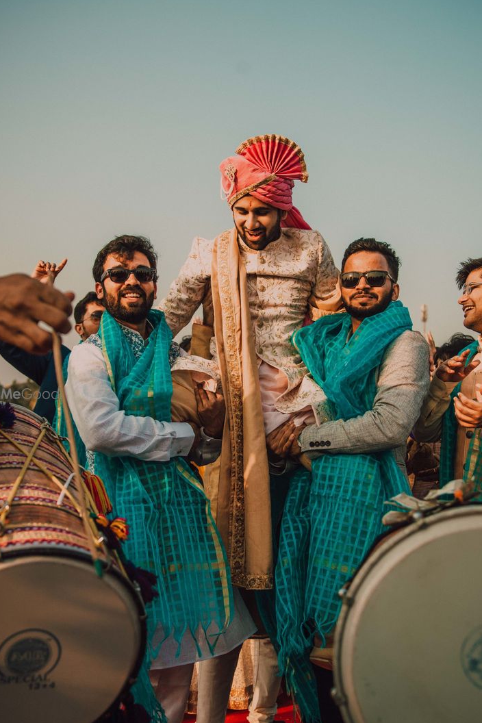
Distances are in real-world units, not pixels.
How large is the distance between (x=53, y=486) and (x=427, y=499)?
111 cm

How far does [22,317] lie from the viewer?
5.87 feet

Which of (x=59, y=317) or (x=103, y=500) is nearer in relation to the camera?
(x=59, y=317)

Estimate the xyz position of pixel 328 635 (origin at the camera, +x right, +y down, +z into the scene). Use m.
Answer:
(0.36, 1.12, 2.95)

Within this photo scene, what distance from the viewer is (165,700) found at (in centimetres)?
331

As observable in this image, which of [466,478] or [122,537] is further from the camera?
[466,478]

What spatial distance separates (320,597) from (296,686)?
48 centimetres

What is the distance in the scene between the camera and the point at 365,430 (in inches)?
122

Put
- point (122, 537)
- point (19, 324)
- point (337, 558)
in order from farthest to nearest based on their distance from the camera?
point (337, 558), point (122, 537), point (19, 324)

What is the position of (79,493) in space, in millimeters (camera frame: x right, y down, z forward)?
(-480, 391, 2173)

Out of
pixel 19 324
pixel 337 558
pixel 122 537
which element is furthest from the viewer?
pixel 337 558

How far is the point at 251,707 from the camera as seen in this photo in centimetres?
412

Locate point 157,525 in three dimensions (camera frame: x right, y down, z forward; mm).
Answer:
(-359, 708, 3151)

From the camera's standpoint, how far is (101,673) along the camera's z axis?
1.90 metres

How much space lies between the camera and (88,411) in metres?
3.11

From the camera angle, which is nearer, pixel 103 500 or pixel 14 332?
pixel 14 332

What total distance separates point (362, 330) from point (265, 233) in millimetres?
702

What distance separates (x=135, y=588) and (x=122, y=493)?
47.7 inches

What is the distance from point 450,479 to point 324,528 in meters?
1.02

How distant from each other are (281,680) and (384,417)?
1.94 metres

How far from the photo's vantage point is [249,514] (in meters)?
3.32

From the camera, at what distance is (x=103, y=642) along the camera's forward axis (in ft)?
6.20

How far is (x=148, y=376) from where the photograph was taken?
10.9 feet
